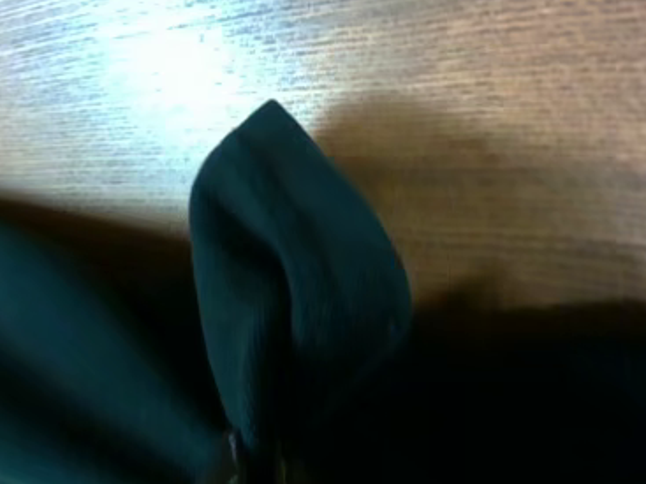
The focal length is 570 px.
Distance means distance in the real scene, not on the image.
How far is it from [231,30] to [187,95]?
0.095 ft

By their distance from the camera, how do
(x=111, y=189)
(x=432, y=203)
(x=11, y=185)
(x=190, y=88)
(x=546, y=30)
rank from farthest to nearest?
(x=11, y=185)
(x=111, y=189)
(x=190, y=88)
(x=432, y=203)
(x=546, y=30)

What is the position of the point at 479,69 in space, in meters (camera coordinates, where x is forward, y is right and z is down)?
(0.162, 0.043, -0.048)

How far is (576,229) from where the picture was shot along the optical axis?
16.3 centimetres

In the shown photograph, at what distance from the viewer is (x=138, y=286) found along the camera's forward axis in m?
0.237

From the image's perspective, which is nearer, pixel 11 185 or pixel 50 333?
pixel 50 333

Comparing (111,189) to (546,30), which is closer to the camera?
(546,30)

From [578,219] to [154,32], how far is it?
15.4 centimetres

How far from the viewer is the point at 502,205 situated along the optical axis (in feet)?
0.556

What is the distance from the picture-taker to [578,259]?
0.165 metres

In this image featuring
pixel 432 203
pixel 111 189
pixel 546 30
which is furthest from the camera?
pixel 111 189

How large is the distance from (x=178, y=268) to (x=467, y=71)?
0.423ft

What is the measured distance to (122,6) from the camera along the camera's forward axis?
0.672ft

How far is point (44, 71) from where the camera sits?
0.751 ft

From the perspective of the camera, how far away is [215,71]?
0.196m

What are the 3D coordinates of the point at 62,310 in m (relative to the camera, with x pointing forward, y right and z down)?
(0.211, -0.100, 0.026)

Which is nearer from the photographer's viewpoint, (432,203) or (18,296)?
(432,203)

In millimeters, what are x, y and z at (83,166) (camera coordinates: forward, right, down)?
(234, -102, -32)

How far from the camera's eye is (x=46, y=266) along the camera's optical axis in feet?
0.714

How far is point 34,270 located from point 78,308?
0.027 metres

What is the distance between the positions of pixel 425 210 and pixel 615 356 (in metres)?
0.065

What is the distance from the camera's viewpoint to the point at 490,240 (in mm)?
174

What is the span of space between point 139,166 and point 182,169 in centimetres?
2.1
